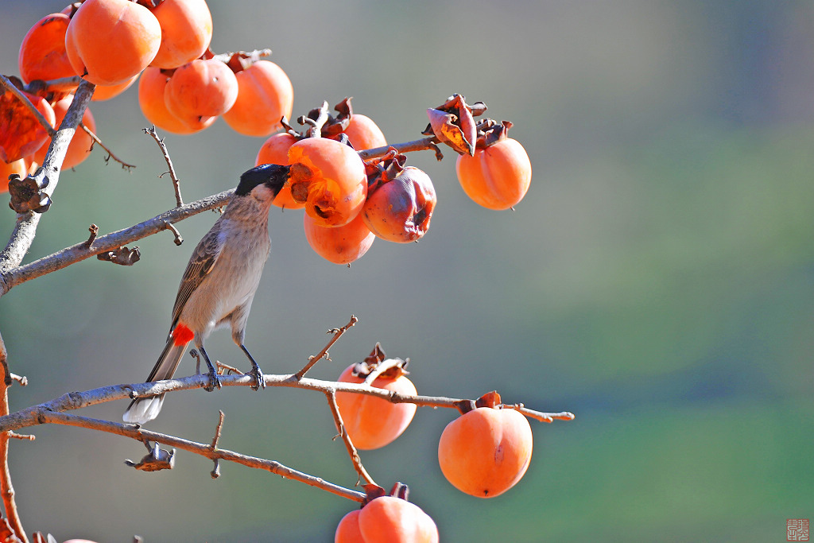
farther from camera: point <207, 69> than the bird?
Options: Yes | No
No
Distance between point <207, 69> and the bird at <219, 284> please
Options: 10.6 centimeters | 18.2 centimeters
18.2 centimeters
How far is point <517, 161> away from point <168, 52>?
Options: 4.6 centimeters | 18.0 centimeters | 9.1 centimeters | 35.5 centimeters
18.0 centimeters
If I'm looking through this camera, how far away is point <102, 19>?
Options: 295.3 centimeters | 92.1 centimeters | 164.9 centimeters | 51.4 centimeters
51.4 centimeters
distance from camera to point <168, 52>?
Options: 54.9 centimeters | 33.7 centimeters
54.9 centimeters
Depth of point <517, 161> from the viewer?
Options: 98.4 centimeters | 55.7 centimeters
55.7 centimeters
